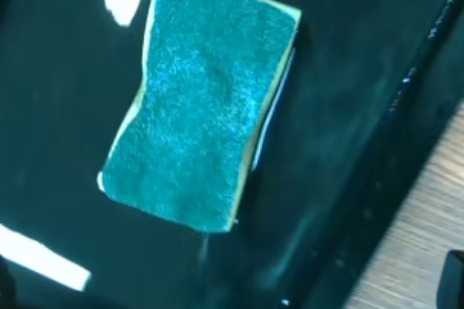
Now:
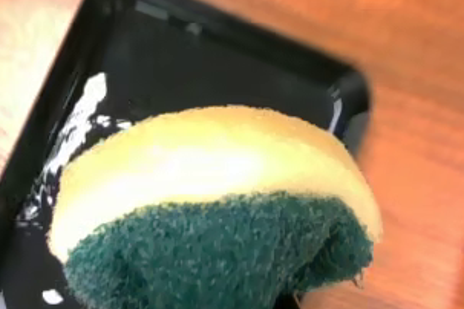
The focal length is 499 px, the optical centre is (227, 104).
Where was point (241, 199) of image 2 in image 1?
moved
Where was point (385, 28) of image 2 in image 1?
out of view
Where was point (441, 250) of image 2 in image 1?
out of view
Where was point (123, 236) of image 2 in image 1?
moved
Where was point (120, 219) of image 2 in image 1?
moved
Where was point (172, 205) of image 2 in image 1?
moved
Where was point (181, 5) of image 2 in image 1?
out of view
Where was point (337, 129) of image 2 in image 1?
out of view
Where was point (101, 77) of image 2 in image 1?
out of view
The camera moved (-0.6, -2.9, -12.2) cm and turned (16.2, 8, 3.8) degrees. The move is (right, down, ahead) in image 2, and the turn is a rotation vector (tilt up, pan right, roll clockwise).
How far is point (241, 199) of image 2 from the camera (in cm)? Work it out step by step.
In image 1: it moved, so can't triangulate
Depth by eye: about 6.2 cm
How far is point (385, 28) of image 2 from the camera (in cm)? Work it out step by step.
In image 1: out of view, so can't triangulate
Depth by eye: about 35.3 cm
